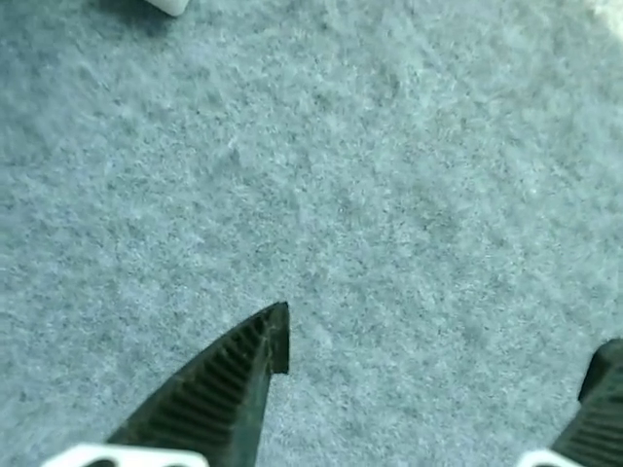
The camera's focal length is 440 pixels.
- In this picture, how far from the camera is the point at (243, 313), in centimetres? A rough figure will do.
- I'd say 17 cm.
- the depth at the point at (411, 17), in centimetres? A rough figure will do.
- Around 18 cm.
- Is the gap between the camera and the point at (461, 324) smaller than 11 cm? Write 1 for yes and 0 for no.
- 0
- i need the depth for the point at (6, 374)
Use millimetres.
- Looks like 160 mm.
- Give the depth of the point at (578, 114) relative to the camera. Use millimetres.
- 197 mm, roughly.
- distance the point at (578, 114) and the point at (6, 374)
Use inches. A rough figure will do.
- Best guess: 10 in.
